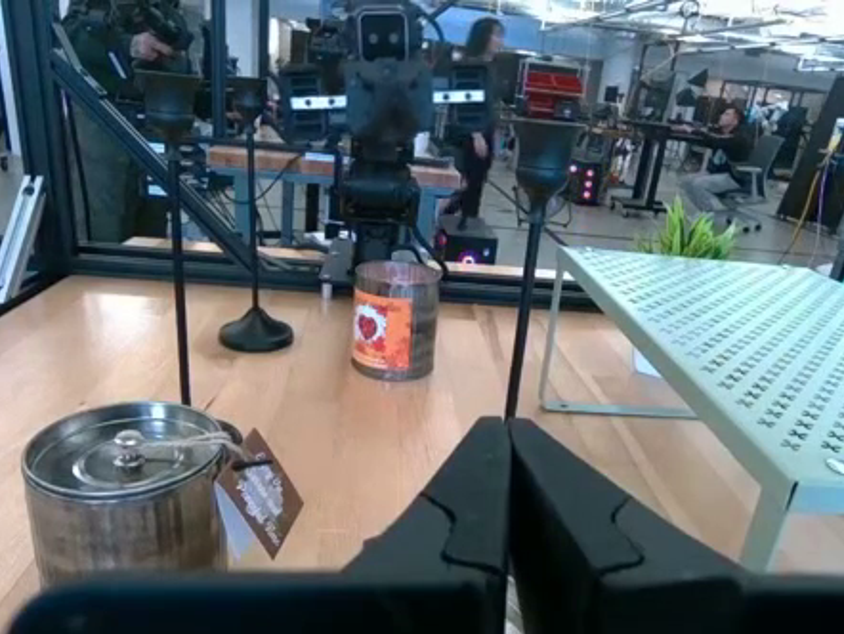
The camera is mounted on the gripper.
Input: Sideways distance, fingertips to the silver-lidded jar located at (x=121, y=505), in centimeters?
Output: 13 cm left.
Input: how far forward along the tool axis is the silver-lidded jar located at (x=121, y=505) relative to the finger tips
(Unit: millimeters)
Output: 98 mm.
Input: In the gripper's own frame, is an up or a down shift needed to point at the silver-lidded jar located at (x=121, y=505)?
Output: Down.
